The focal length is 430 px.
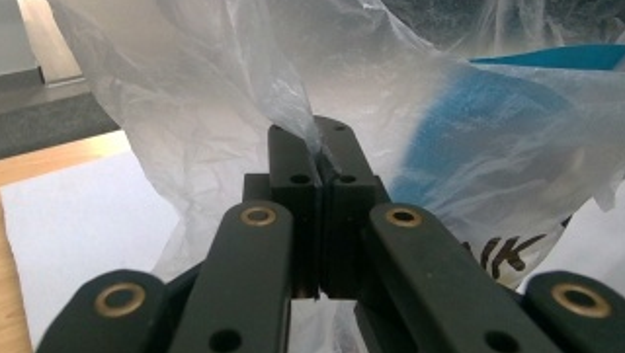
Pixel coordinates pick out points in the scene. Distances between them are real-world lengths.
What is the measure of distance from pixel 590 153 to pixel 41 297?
37.6 cm

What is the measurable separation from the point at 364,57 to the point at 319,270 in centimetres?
7.9

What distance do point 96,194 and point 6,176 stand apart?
0.371 ft

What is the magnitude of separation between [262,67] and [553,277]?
0.083 metres

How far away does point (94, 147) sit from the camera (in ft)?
1.569

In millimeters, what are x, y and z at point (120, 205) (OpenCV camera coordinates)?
(-192, 29, 409)

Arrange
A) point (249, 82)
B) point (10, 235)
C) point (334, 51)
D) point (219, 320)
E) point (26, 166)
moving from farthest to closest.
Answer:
point (26, 166) > point (10, 235) > point (334, 51) > point (249, 82) > point (219, 320)

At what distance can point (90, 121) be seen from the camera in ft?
4.699

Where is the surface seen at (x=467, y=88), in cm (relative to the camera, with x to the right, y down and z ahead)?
(5.0, -2.9, 14.2)

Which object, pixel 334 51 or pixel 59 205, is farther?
pixel 59 205

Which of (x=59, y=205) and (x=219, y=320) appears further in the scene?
(x=59, y=205)

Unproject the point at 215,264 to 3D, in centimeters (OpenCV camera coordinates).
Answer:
(-1.5, 1.4, 6.5)

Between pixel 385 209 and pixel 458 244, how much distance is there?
0.015 meters

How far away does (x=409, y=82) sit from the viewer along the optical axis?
0.147 meters

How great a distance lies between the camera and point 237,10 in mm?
110

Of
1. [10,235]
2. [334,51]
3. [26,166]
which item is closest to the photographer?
[334,51]

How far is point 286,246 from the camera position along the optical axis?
71 mm

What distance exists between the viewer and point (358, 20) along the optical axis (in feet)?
0.438

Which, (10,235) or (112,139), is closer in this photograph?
(10,235)

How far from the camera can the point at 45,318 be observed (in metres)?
0.318

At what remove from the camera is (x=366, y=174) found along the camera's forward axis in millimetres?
91

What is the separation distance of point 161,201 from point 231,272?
38.7cm

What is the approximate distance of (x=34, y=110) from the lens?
4.672ft
